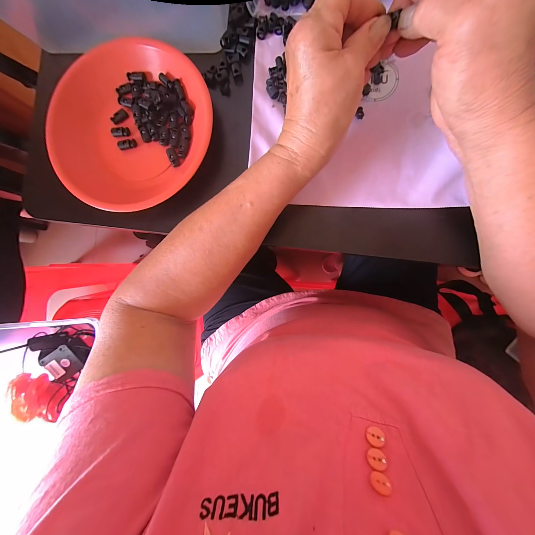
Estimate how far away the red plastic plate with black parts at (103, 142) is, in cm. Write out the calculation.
Opposite edges: (129, 37), (129, 212)
Actual size ~ 20.8 cm
Size in the image = 212 - 37 = 175 px
Focal length ~ 230 px
Distance = focal length * actual size / size in the image = 230 * 20.8 / 175 = 27.3 cm
